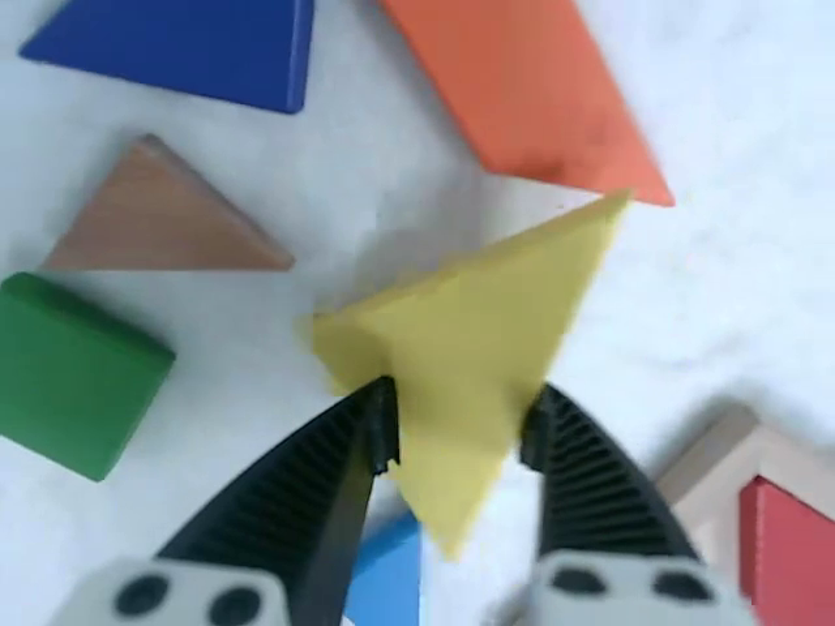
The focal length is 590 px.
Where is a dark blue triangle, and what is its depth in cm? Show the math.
Location: (197, 39)
Edges: (24, 57), (308, 57)
Size in pixels = 308 − 24 = 284 px
Real size ≈ 3.8 cm
Distance from the camera = focal length × real size ÷ size in pixels = 590 × 3.8 ÷ 284 = 7.9 cm
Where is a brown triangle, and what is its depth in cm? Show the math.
Location: (158, 215)
Edges: (168, 146), (168, 270)
Size in pixels = 270 − 146 = 124 px
Real size ≈ 2.0 cm
Distance from the camera = focal length × real size ÷ size in pixels = 590 × 2.0 ÷ 124 = 9.5 cm
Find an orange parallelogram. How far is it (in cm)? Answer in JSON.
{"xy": [527, 84], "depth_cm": 8.3}
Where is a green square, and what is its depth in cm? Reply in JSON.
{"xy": [72, 373], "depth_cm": 10.4}
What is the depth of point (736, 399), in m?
0.11
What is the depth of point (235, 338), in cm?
10.6
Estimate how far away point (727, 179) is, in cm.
8.7
